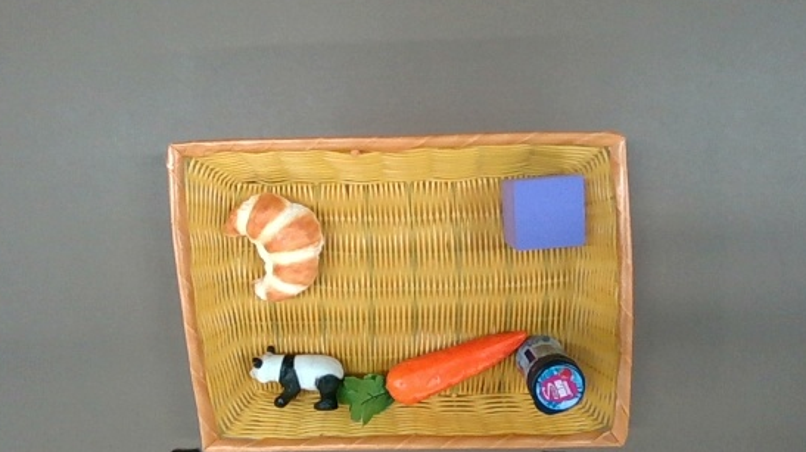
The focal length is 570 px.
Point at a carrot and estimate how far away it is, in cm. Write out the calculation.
Location: (433, 373)
Opposite edges: (389, 391), (522, 331)
Apparent span = sqrt((522 - 389)^2 + (391 - 331)^2) = 146 px
True span ≈ 14.1 cm
Depth = focal length * true span / apparent span = 570 * 14.1 / 146 = 55.0 cm
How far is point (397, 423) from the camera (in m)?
0.544
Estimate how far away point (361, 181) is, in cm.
54.8
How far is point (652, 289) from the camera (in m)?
0.570
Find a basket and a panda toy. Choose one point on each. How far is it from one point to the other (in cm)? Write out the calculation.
Basket: pixel (420, 277), depth ≈ 56.4 cm
Panda toy: pixel (308, 373), depth ≈ 54.7 cm
Difference across the image ≈ 14.1 cm
Depth difference = 56.4 - 54.7 = 1.7 cm
Total distance = sqrt(difference across the image^2 + depth difference^2) = sqrt(14.1^2 + 1.7^2) = 14.2 cm
